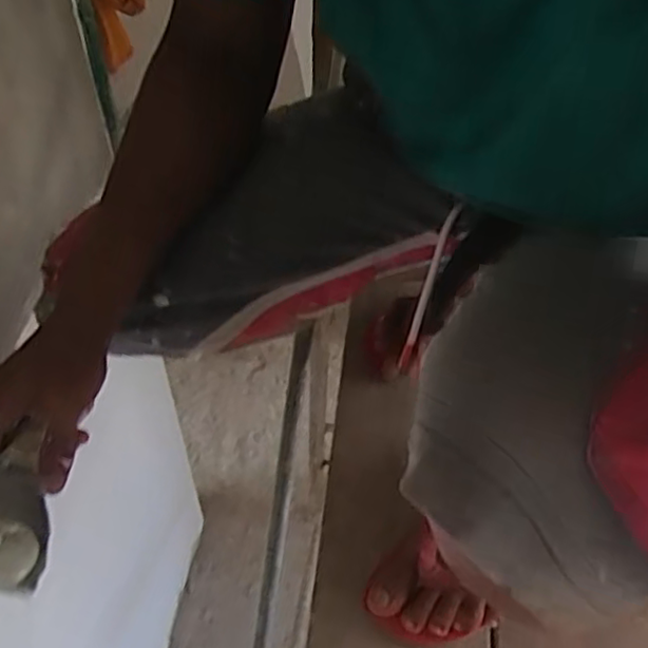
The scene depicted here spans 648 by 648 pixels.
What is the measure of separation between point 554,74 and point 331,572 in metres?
0.481

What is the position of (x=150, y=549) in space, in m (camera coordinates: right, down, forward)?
(-0.415, 0.538, 1.654)

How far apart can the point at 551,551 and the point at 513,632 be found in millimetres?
404

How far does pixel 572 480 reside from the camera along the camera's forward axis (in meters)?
0.215

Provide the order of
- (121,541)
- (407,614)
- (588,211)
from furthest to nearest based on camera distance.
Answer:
1. (121,541)
2. (407,614)
3. (588,211)

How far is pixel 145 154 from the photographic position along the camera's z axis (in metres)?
0.492

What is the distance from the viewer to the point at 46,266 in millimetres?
533

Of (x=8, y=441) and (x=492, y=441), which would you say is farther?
(x=8, y=441)

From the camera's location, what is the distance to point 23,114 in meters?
0.809

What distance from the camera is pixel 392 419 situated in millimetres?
700

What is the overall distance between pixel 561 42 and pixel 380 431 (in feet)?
1.660

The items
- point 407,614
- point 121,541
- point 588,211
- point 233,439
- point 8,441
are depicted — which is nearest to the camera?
point 588,211

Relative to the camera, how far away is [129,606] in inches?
62.52

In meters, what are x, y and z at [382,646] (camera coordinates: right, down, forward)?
(0.048, 0.263, 0.569)

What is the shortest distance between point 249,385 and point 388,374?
171.1cm

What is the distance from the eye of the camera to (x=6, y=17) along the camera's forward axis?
750mm

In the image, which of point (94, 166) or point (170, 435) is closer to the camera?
point (94, 166)

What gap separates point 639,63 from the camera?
0.213 metres

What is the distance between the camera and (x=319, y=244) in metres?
0.503

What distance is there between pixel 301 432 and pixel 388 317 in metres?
1.428

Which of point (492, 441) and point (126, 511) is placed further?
point (126, 511)

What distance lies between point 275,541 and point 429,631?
0.917 ft

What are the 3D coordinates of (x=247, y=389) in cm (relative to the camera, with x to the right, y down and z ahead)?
(-26.6, 22.8, 239.0)
